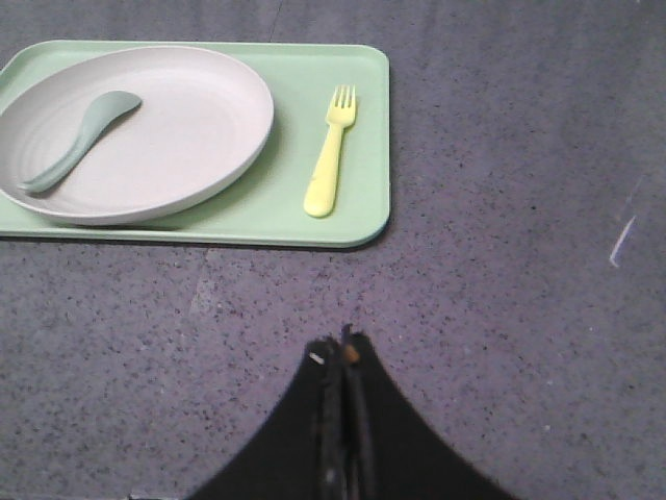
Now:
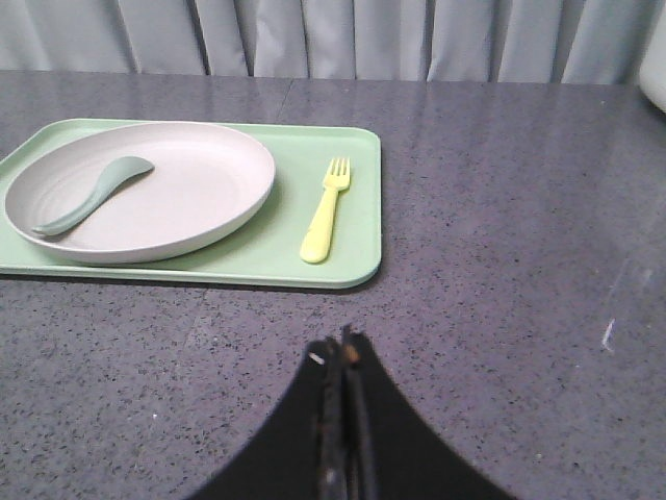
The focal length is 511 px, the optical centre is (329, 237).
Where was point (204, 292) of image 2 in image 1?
[205, 252]
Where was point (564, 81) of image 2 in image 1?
out of view
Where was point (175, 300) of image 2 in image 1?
[175, 262]
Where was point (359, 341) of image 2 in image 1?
on the gripper
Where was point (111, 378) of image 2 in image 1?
[116, 350]
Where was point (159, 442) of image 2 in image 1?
[169, 418]
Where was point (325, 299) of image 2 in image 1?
[331, 258]
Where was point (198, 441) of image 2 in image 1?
[207, 416]
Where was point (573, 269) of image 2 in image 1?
[594, 216]
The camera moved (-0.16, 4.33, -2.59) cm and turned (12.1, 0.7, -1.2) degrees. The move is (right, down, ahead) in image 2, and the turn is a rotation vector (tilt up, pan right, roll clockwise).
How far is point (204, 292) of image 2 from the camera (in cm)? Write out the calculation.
Match in image 1: (205, 252)
Lens distortion: small
Without the rotation = (205, 252) rotated by (-12.1, -0.7, 1.2) degrees = (193, 360)
Disparity in y = 360 - 292 = 68 px
Pixels from centre = 360 - 237 = 123 px
Depth = (focal length × move down - pixels from centre × move ahead) / disparity = (511 × 4.33 - 123 × (-2.59)) / 68 = (2212.63 - (-318.57)) / 68 = 2531.2 / 68 = 37.2 cm
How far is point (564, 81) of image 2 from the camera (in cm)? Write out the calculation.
Match in image 1: out of view, so can't triangulate
Depth by eye ≈ 72.6 cm
